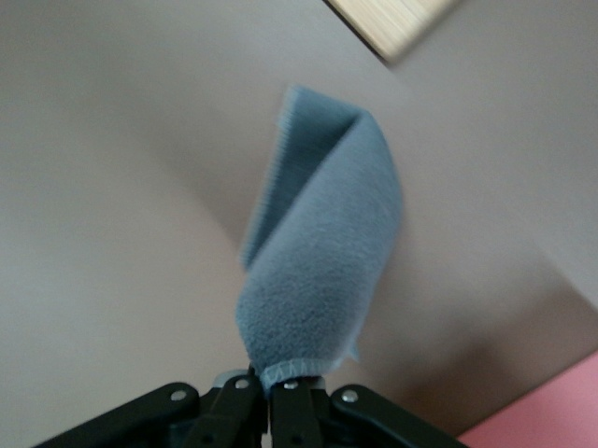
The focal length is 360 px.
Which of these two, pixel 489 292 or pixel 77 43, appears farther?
pixel 77 43

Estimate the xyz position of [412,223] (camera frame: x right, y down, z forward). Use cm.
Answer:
(8.7, -0.2, 28.4)

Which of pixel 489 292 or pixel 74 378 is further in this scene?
pixel 74 378

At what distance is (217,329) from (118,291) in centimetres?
10.9

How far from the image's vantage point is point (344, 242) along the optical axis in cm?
14.6

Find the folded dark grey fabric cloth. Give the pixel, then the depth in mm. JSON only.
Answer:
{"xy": [323, 253], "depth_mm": 140}

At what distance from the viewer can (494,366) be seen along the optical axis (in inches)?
11.29

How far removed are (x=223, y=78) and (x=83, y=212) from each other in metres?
0.190

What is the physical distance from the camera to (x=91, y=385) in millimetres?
382

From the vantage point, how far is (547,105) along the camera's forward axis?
25.1cm

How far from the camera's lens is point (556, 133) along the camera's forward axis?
252mm

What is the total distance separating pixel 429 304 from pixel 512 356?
75 mm

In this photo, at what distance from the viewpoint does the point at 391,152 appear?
0.907ft

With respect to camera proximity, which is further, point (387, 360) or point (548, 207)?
point (387, 360)

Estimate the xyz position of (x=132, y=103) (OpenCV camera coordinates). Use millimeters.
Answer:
(-151, -109, 320)

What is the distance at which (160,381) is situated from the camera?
1.184ft

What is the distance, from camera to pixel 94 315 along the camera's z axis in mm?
366

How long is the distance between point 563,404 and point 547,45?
25.3cm
